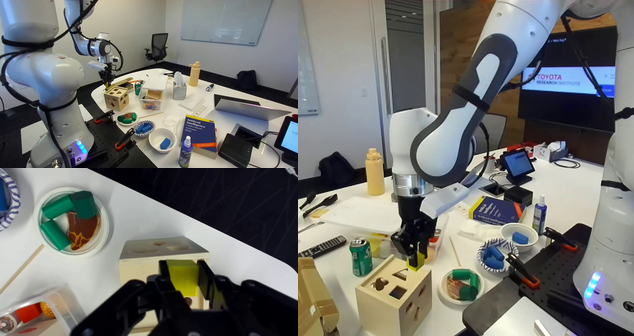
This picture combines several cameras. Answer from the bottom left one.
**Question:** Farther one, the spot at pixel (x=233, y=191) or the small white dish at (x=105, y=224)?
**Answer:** The spot at pixel (x=233, y=191).

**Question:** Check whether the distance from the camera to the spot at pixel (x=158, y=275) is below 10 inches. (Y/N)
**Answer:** Y.

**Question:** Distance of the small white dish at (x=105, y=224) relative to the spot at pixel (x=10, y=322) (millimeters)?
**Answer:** 291 millimeters.

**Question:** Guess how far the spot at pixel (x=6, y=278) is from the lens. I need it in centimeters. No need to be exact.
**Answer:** 40 centimeters.

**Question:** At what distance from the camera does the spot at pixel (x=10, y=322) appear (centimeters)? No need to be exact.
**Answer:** 37 centimeters.

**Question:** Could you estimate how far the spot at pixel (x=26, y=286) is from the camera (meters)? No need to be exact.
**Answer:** 0.41 meters.

